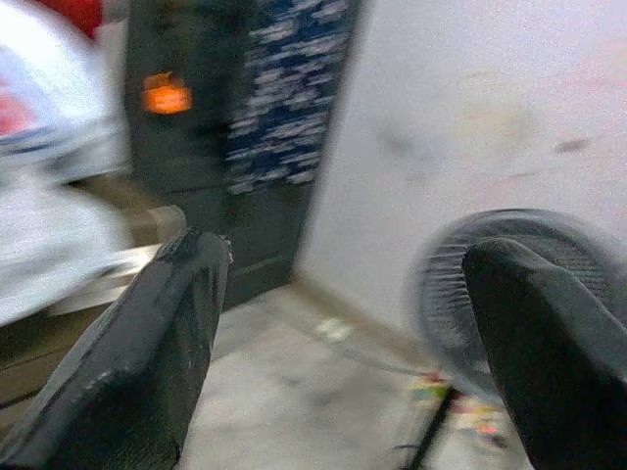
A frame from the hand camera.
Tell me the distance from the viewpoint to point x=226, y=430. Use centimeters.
Estimated at 98.3 centimeters.
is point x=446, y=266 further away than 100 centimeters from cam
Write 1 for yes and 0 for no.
0
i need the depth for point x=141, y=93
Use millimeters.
About 849 millimeters from the camera.
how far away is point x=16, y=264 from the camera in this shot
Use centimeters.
It's about 30.4 centimeters away.
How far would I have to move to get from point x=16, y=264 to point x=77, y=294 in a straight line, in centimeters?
They're about 5.1 centimeters apart.
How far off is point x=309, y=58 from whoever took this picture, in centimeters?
That's 108.6 centimeters.
